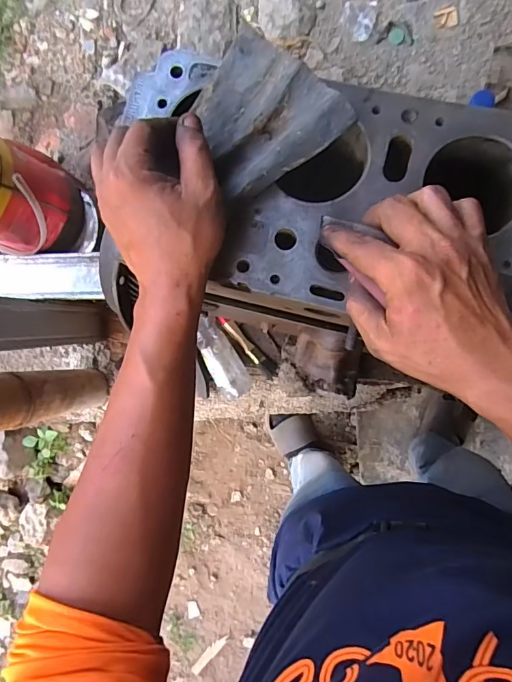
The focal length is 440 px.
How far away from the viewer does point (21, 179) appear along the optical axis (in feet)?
2.038

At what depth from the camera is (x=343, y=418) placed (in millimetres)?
1345

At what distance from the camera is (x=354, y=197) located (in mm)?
348

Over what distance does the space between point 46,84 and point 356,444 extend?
47.77 inches

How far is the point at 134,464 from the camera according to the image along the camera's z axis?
287 mm

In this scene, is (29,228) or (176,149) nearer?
(176,149)

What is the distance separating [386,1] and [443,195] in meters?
0.804

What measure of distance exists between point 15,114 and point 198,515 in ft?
3.869

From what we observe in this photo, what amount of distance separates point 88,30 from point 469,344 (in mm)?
1077

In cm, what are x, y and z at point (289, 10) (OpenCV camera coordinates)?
(6.6, -64.3, 86.0)

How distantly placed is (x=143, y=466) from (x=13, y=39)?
111.2 centimetres

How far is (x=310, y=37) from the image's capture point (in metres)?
0.875

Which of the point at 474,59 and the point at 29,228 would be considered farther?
the point at 474,59

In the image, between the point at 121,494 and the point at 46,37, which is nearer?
the point at 121,494

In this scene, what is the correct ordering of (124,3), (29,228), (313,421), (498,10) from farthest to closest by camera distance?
(313,421), (124,3), (498,10), (29,228)

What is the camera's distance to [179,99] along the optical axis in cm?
36.6

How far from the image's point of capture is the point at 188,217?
30.0 centimetres

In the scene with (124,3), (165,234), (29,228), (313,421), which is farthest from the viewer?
(313,421)

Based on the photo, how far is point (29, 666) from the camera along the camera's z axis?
238 mm

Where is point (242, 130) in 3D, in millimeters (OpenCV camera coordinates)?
(-11, -166, 349)

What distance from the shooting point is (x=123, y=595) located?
0.266 meters

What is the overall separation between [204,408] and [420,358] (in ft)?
2.403

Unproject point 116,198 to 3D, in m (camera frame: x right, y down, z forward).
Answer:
(-0.094, -0.096, 0.299)
